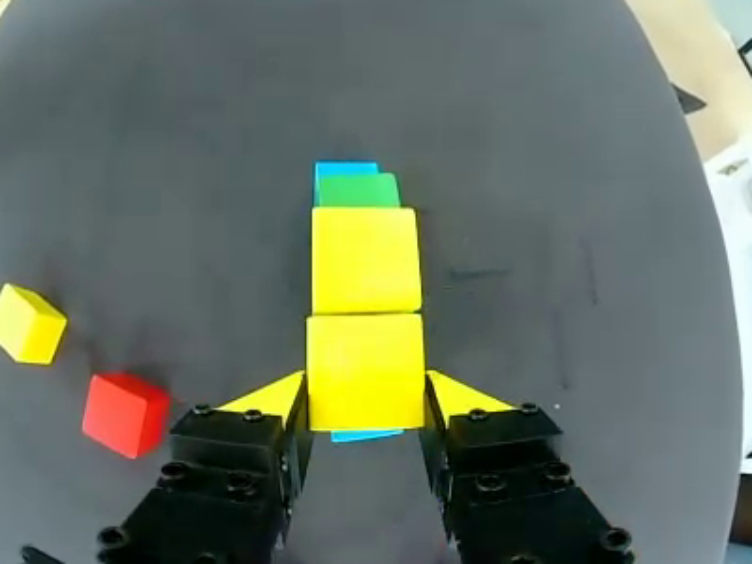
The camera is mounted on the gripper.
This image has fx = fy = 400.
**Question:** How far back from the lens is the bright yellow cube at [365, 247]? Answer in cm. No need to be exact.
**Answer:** 11cm.

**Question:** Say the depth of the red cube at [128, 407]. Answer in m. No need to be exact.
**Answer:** 0.13m.

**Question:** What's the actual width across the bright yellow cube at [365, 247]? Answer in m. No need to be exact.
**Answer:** 0.03m.

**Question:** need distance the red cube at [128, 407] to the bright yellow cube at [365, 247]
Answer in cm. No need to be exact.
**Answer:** 13cm.

